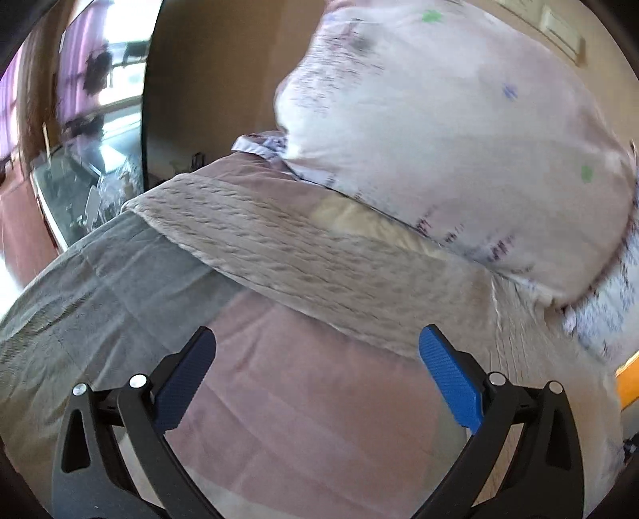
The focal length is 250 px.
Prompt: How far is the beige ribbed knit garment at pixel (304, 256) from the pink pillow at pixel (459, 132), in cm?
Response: ~18.7 cm

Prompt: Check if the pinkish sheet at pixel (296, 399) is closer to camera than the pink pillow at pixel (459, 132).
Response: Yes

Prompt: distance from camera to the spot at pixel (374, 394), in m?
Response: About 0.141 m from the camera.

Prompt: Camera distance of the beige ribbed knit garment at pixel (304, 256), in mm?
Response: The camera is 203 mm from the beige ribbed knit garment at pixel (304, 256).

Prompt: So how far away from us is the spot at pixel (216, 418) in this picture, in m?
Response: Its depth is about 0.107 m.

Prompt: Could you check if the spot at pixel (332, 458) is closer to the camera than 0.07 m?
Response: No

